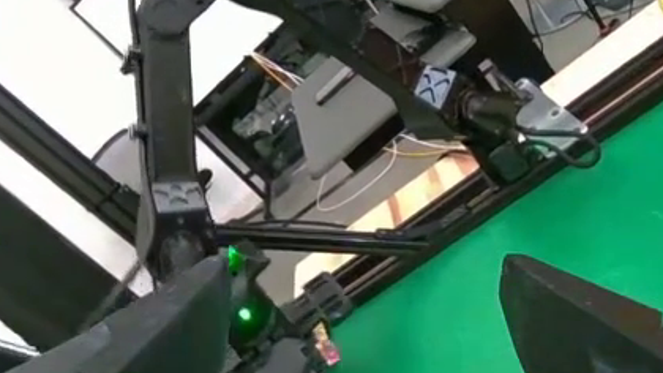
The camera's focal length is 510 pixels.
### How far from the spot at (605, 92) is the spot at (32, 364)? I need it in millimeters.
635 mm

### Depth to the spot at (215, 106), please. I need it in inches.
147.6 in

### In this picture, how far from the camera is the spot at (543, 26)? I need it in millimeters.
2571 mm

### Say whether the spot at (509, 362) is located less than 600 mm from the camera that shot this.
yes

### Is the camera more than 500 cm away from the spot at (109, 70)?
no

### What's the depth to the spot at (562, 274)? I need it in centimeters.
9.5 cm

